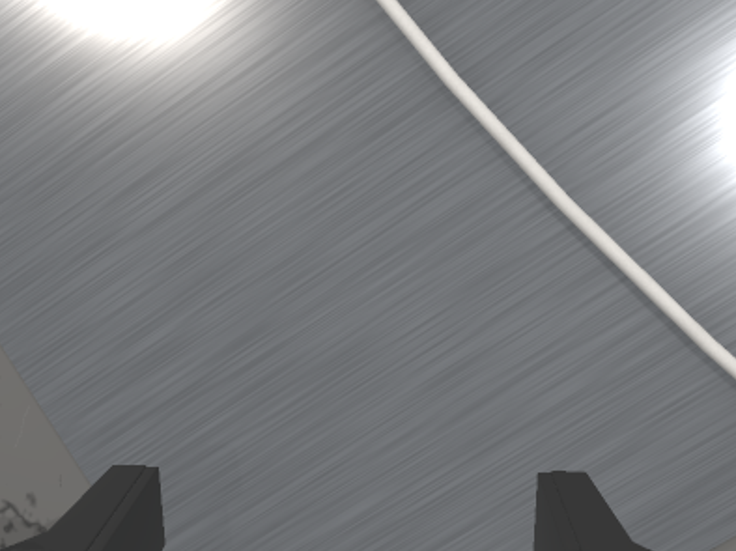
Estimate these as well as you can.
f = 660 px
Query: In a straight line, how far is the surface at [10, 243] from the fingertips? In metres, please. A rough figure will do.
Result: 0.18 m.
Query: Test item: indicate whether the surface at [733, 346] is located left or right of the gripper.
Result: Right.
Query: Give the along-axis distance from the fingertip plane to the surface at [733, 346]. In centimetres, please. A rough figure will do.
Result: 10 cm.
